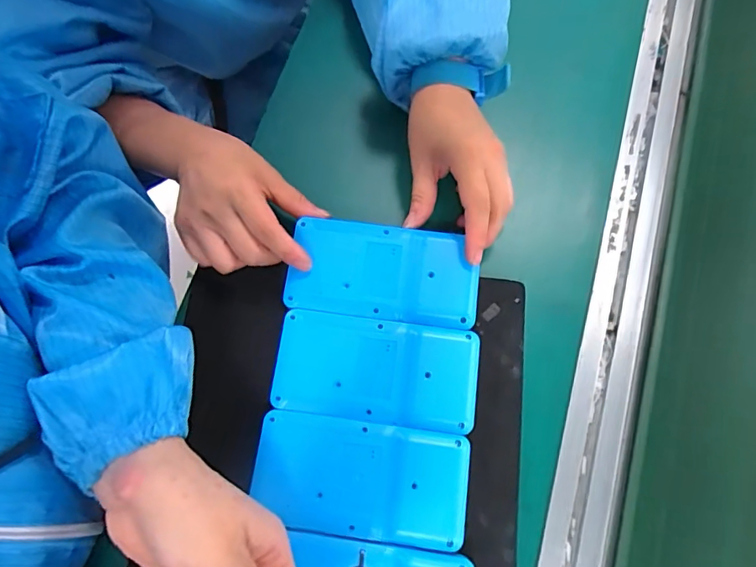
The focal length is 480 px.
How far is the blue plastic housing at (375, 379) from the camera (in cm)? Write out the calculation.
Opposite edges: (277, 359), (477, 384)
Physical size ≈ 13.8 cm
Apparent size = √((477 - 277)² + (384 - 359)²) = 202 px
Distance = focal length · physical size / apparent size = 480 · 13.8 / 202 = 32.8 cm
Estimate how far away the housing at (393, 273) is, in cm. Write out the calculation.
Opposite edges: (288, 270), (477, 293)
Physical size ≈ 13.7 cm
Apparent size = √((477 - 288)² + (293 - 270)²) = 190 px
Distance = focal length · physical size / apparent size = 480 · 13.7 / 190 = 34.6 cm
